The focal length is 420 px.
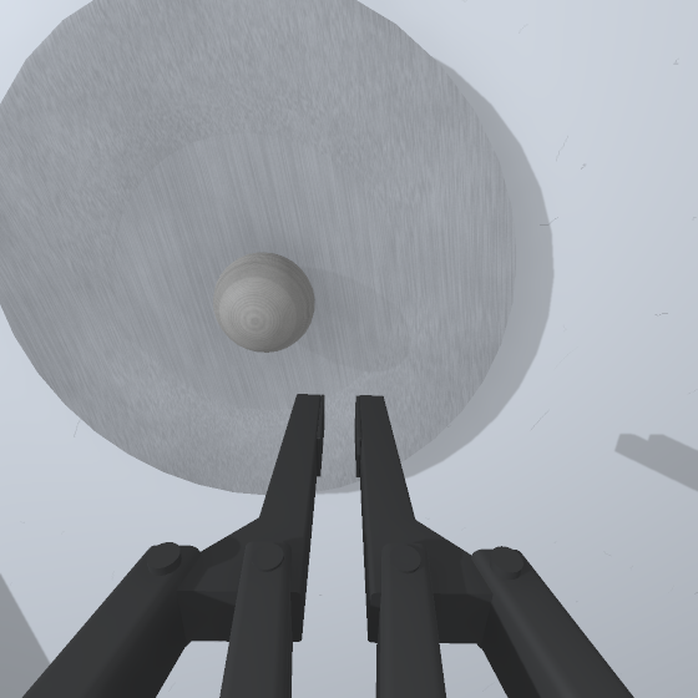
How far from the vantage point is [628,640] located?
1.039 ft

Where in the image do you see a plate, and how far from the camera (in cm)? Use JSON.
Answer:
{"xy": [223, 173], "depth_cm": 18.0}

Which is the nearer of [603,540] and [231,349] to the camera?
[231,349]

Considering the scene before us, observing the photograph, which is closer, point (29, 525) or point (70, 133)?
point (70, 133)

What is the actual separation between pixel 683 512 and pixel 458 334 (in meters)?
0.20

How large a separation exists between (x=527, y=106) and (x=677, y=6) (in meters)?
0.06

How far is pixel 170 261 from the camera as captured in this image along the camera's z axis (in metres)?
0.20

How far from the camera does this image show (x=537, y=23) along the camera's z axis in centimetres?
15.9

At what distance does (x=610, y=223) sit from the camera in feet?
0.62

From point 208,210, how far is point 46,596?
0.31 m

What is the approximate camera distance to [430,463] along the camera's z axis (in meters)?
0.25

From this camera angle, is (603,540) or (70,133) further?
(603,540)

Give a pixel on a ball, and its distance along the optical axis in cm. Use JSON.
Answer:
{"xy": [263, 302], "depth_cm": 16.0}

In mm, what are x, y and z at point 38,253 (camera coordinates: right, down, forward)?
(-138, -42, 187)

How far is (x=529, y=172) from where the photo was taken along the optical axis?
18.1cm

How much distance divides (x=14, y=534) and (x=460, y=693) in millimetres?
362

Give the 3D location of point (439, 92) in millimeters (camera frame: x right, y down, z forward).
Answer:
(34, -95, 156)

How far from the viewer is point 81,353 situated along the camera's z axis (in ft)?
0.68

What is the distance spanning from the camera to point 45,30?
163 mm
